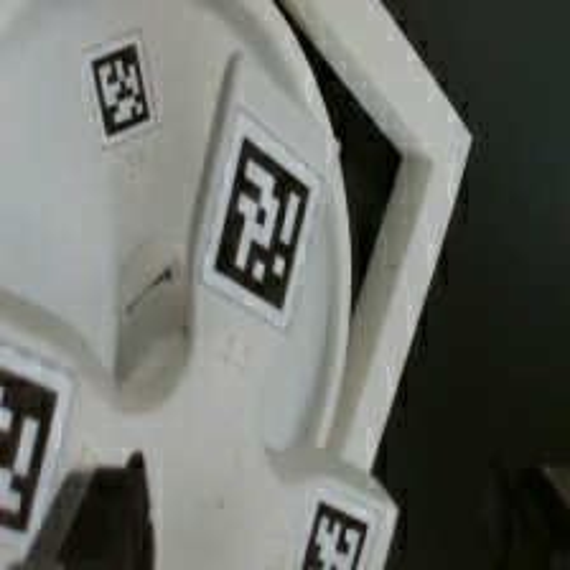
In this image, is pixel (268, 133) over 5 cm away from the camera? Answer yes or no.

Yes

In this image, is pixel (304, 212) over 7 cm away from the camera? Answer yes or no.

Yes

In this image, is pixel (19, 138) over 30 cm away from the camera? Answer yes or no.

No

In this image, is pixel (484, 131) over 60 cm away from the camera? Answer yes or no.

No

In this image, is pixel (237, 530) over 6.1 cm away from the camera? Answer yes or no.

Yes

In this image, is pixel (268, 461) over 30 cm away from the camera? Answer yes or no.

No

